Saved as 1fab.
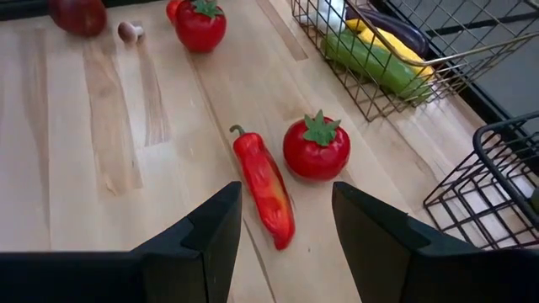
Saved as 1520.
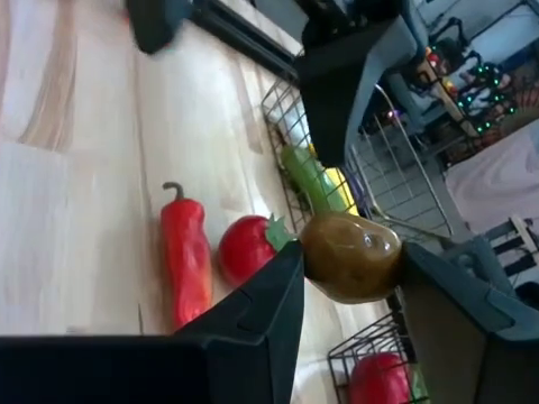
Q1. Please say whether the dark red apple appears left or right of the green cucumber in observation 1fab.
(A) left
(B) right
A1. (A) left

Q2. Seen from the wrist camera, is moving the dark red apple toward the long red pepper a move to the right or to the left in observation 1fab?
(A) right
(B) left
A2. (A) right

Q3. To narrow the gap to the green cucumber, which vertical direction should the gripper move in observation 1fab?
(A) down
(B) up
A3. (B) up

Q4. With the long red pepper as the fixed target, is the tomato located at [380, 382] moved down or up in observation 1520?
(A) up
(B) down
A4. (A) up

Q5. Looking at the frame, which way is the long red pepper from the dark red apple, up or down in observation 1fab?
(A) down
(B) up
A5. (A) down

